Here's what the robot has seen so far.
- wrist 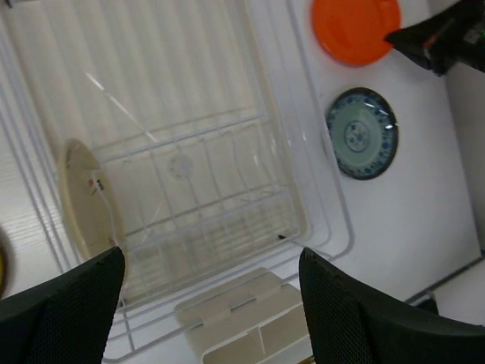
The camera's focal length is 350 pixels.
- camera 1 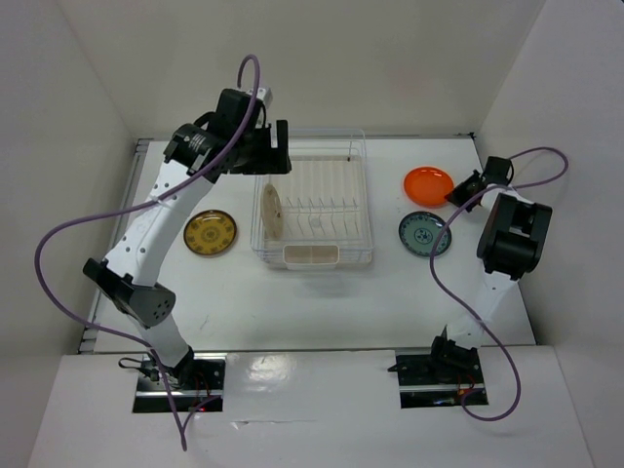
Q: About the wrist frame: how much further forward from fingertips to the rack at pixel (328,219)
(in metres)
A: 0.268 m
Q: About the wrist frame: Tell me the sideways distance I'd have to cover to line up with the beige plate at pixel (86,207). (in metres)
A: Left 0.119 m
